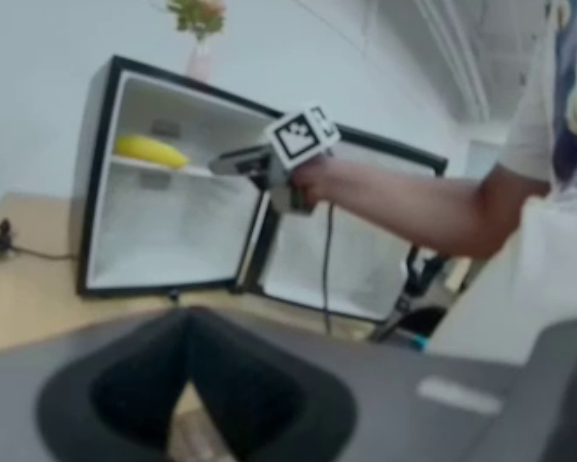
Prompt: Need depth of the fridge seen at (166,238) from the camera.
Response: 71.3 cm

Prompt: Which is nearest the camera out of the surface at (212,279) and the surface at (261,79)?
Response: The surface at (212,279)

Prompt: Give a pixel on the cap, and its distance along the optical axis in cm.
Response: No cap visible

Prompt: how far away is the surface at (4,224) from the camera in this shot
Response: 41.8 cm

